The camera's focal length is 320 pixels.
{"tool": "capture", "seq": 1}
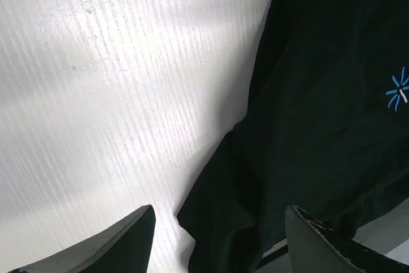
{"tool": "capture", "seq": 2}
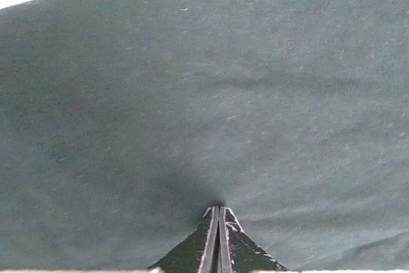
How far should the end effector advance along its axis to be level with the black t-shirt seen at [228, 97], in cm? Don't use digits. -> two centimetres
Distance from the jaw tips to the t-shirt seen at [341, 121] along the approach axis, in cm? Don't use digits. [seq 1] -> eighteen centimetres
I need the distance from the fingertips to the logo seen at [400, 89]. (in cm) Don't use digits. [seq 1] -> thirty-four centimetres
